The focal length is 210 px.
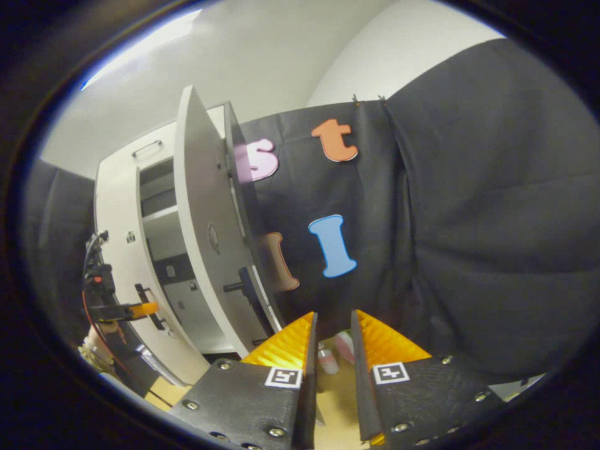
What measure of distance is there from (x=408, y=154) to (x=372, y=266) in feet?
1.97

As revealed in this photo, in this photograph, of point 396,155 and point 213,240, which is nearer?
point 213,240

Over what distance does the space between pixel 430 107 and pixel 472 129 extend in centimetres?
24.0

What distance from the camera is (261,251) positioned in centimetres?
43.3

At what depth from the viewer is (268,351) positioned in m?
0.09

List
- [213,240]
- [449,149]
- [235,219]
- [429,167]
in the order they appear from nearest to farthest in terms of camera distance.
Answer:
[213,240]
[235,219]
[449,149]
[429,167]

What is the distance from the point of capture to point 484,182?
0.41m

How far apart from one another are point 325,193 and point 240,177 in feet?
1.44

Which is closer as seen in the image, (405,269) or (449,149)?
(449,149)

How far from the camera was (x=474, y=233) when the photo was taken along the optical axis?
0.48 meters

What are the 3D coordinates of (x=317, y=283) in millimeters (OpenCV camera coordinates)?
(62, 248, 724)

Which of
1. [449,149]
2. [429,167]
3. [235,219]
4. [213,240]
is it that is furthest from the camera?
[429,167]

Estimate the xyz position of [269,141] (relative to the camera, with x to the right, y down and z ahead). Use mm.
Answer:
(-145, -417, 822)

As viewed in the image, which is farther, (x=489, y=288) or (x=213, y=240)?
(x=489, y=288)

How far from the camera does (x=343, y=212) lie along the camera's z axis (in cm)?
78.2

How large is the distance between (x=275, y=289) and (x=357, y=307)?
458 millimetres

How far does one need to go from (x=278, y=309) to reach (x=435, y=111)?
35.41 inches

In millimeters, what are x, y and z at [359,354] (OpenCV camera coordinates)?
(27, 74, 78)

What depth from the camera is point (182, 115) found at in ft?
0.59

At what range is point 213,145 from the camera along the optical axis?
1.024ft

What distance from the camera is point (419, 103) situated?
1.974 ft

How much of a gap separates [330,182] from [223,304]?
711 millimetres

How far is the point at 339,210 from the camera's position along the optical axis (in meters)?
0.78
